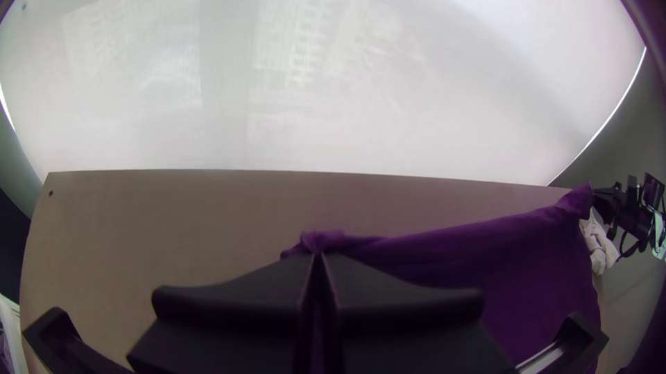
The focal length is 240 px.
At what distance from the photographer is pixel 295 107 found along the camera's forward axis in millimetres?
322

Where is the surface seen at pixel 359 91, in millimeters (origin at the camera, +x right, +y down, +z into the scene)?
(62, -145, 318)

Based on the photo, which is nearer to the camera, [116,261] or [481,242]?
[116,261]

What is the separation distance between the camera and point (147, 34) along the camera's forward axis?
0.203 meters

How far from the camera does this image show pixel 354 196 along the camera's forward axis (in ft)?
0.668

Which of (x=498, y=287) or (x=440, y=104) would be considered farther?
(x=440, y=104)

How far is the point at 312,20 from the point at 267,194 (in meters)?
0.228

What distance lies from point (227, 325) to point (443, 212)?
0.234m

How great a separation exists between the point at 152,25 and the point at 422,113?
1.423 ft

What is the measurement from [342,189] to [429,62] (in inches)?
10.81

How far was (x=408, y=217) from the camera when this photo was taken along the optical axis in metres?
0.205

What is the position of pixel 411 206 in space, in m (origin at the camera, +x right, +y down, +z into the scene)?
(0.089, 0.014, 0.213)

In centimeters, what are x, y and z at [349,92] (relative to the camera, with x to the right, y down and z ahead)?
(4.7, -14.1, 31.7)

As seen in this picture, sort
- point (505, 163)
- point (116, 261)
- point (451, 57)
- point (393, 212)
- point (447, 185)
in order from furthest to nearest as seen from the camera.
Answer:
1. point (505, 163)
2. point (451, 57)
3. point (447, 185)
4. point (393, 212)
5. point (116, 261)

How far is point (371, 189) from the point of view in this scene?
0.213 meters

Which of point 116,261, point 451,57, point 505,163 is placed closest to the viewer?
point 116,261

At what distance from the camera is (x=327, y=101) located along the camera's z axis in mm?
322

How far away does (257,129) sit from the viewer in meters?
0.339

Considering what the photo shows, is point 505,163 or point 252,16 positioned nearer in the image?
point 252,16

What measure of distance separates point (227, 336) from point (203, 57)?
314 millimetres

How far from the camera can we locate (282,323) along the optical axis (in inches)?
1.48

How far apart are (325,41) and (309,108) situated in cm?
9.9

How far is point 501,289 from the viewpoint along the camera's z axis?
0.530 ft
